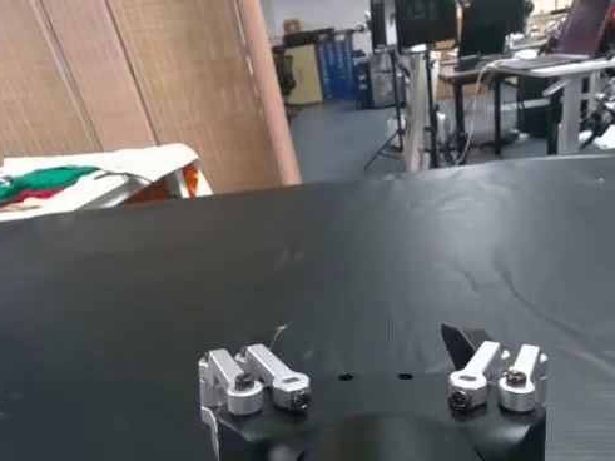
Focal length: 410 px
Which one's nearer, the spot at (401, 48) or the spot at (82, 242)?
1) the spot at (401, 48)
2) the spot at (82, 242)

2)

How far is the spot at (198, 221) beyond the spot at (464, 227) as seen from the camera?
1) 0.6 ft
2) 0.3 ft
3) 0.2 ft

1)

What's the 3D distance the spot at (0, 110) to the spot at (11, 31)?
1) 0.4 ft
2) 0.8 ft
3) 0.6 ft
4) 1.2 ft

4)

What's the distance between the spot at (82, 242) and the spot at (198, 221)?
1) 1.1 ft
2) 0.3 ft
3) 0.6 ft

3)

